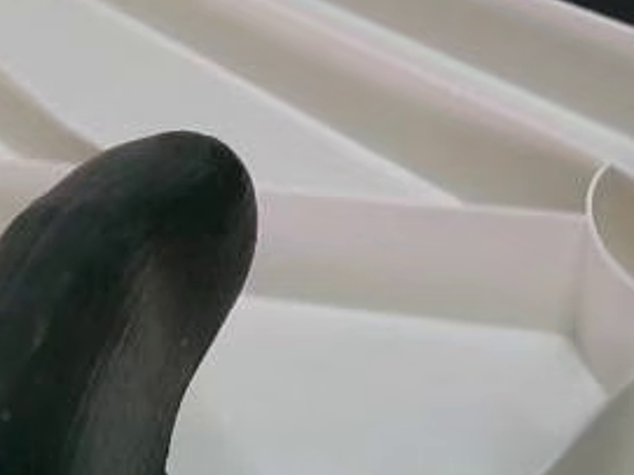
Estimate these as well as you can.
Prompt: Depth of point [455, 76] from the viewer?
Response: Approximately 24.0 cm

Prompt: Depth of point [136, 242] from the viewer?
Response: Approximately 7.6 cm

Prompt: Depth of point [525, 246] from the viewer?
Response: Approximately 17.9 cm

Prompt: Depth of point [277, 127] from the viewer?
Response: Approximately 24.8 cm

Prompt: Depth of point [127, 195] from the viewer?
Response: Approximately 8.1 cm

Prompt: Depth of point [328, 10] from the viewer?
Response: Approximately 27.4 cm

